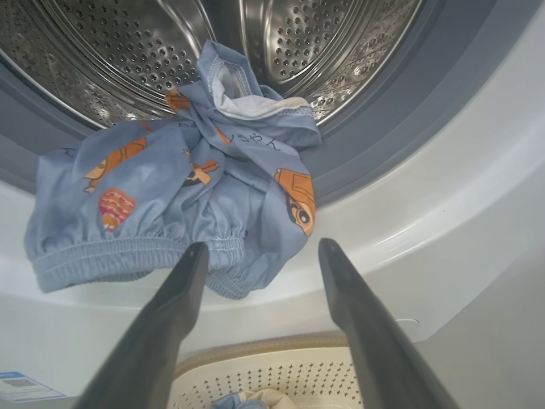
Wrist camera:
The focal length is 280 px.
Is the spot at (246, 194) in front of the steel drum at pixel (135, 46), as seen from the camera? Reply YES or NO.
YES

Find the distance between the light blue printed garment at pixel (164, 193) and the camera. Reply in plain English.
From the viewpoint of this photo, the light blue printed garment at pixel (164, 193) is 5.8 inches away.

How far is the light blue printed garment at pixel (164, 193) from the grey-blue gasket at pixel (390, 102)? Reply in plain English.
In the real scene, the light blue printed garment at pixel (164, 193) and the grey-blue gasket at pixel (390, 102) are separated by 5.9 inches, point to point.

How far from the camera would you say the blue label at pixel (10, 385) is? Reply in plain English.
In this image, the depth of the blue label at pixel (10, 385) is roughly 11.3 inches.

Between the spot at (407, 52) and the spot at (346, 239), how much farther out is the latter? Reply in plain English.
From the camera, the spot at (346, 239) is more distant than the spot at (407, 52) by 2.3 inches.

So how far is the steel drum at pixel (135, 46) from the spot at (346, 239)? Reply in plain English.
The straight-line distance between the steel drum at pixel (135, 46) and the spot at (346, 239) is 15.7 inches.

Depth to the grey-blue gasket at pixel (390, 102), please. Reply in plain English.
The grey-blue gasket at pixel (390, 102) has a depth from the camera of 7.1 inches.

